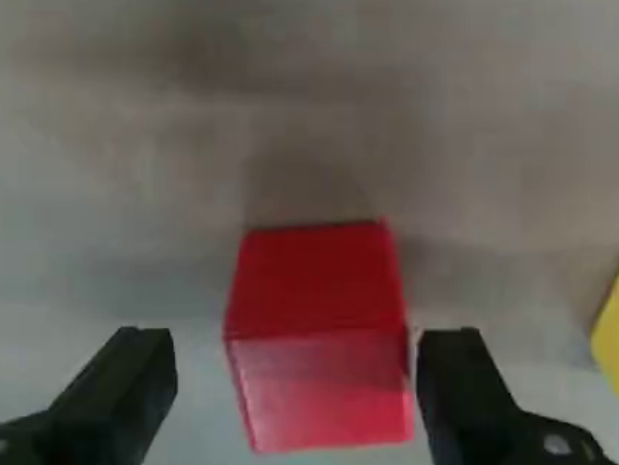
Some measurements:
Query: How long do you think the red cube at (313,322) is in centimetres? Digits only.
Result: 6.4
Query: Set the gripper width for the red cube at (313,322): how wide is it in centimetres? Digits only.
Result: 4.5
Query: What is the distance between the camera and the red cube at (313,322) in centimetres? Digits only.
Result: 14.3
